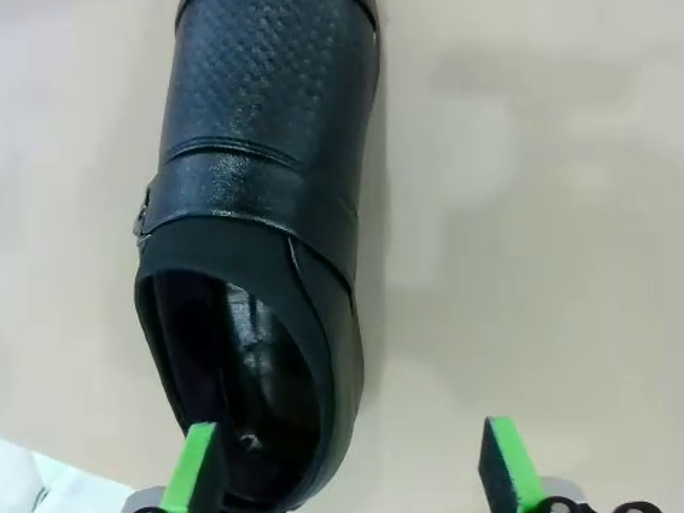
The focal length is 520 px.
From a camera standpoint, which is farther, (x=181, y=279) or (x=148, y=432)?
(x=148, y=432)

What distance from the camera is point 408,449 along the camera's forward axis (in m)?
0.257

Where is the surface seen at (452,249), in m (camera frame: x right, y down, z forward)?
(0.049, -0.003, 0.223)

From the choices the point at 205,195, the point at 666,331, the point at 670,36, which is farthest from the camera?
the point at 666,331

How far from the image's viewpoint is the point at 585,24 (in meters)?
0.182

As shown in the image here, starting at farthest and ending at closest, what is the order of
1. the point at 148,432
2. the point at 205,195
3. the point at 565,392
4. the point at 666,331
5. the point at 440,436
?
the point at 148,432 > the point at 440,436 > the point at 565,392 > the point at 666,331 > the point at 205,195

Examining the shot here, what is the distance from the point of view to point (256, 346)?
0.180 meters

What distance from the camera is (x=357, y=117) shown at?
18.3 centimetres

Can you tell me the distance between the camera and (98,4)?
232 millimetres

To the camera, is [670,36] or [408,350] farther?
[408,350]

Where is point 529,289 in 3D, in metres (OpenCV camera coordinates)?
(0.083, 0.014, 0.219)

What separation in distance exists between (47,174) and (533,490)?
292mm

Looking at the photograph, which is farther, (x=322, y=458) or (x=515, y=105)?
(x=515, y=105)

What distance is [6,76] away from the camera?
0.259m

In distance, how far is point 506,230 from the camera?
21.5cm

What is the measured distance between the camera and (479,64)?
0.653 feet

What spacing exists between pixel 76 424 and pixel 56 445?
0.142 feet

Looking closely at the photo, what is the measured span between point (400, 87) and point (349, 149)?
50mm

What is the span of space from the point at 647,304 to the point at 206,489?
198 millimetres

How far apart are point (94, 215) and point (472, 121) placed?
0.673 ft

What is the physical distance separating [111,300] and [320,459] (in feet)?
0.581

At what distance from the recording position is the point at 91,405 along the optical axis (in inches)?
12.27

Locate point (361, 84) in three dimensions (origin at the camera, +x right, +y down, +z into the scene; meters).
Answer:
(0.007, -0.063, 0.183)
